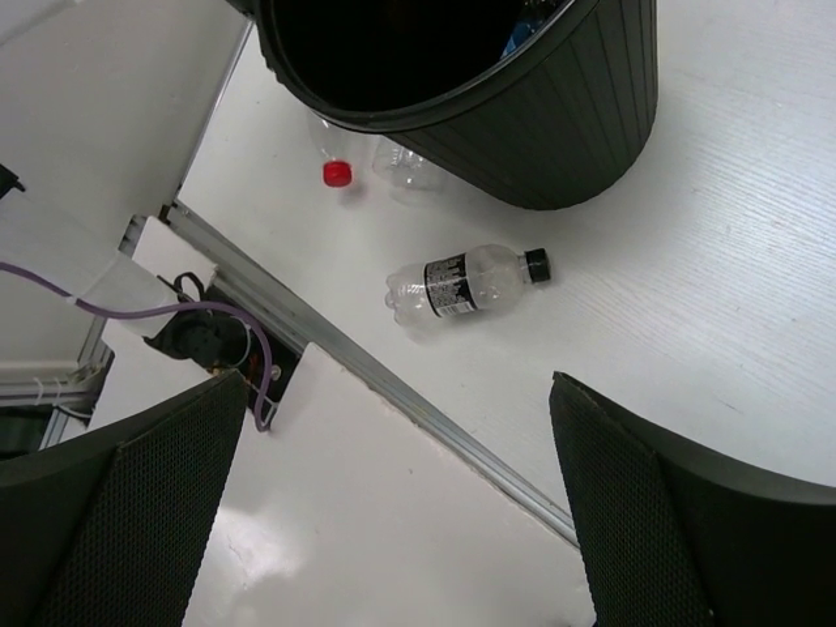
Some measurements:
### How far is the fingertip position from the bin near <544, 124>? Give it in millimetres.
219

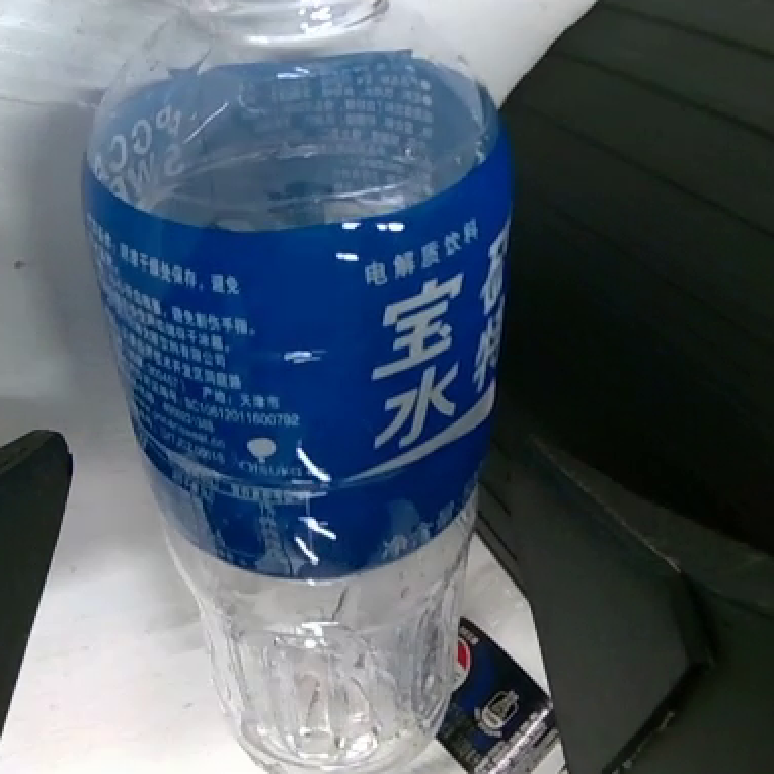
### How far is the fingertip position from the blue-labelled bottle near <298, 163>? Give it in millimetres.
68

